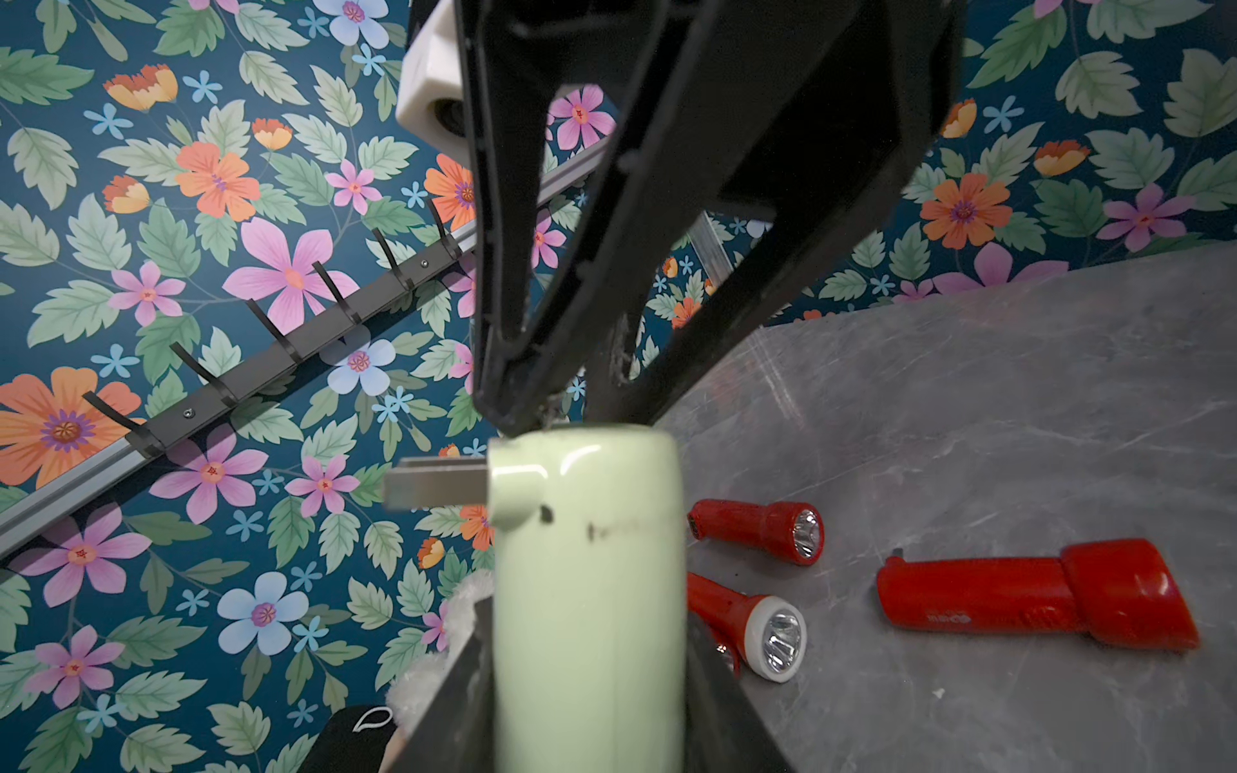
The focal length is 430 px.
gripper opening for the small red flashlight at (762,623) (millimetres)	40
